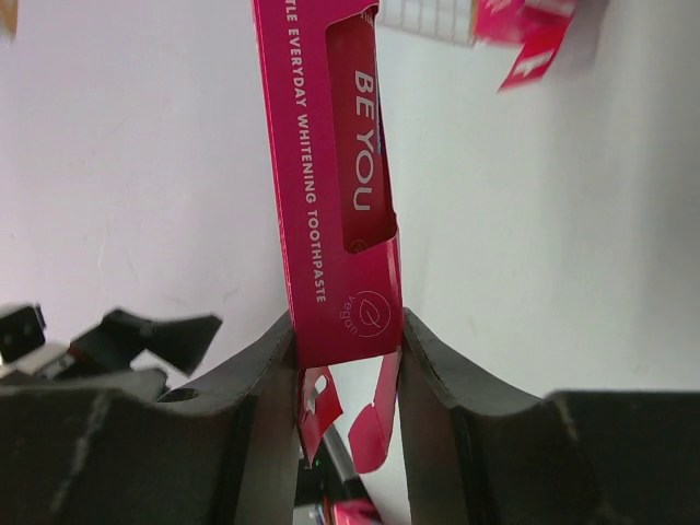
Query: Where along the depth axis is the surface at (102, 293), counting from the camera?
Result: 0.724 metres
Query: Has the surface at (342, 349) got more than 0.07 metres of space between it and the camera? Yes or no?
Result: Yes
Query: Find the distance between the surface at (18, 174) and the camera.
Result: 0.634 metres
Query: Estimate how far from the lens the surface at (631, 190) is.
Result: 0.192 metres
